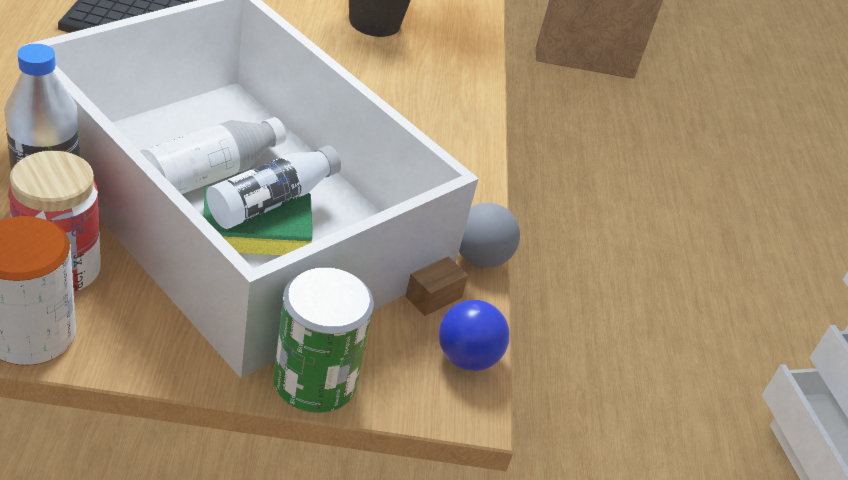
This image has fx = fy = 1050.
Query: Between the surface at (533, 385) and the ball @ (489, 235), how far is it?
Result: Approximately 48.6 inches.
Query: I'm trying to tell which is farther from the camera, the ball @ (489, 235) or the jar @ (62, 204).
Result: The ball is further.
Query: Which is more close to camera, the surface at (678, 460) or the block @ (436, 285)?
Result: The block @ (436, 285), by the look of it.
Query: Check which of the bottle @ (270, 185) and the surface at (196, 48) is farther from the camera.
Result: The surface at (196, 48) sits farther back.
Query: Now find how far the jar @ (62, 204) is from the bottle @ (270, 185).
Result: 7.9 inches or so.
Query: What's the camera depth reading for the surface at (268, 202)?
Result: Roughly 39.6 inches from the viewpoint.
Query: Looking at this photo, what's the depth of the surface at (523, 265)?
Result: Its depth is about 97.9 inches.
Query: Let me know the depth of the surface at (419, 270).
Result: 39.7 inches or so.
